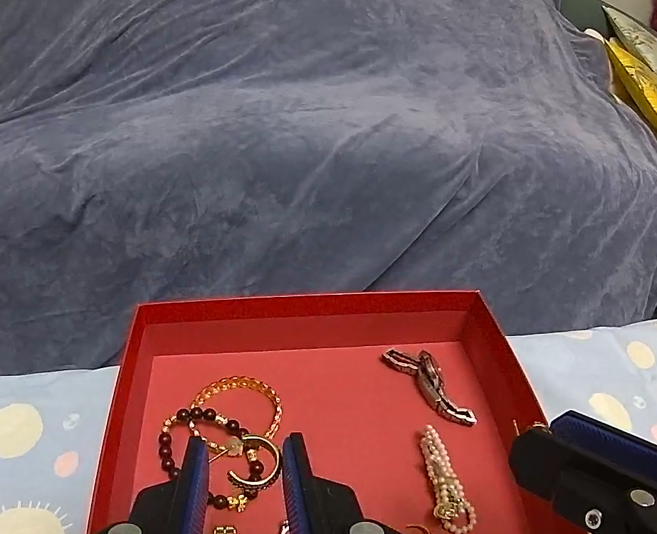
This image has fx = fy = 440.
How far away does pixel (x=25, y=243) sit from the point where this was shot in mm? Roughly 631 mm.
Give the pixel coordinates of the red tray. (x=304, y=302)
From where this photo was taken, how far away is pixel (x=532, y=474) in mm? The depth is 109 mm.
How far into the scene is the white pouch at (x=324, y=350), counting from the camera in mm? No white pouch in view, so I can't say.
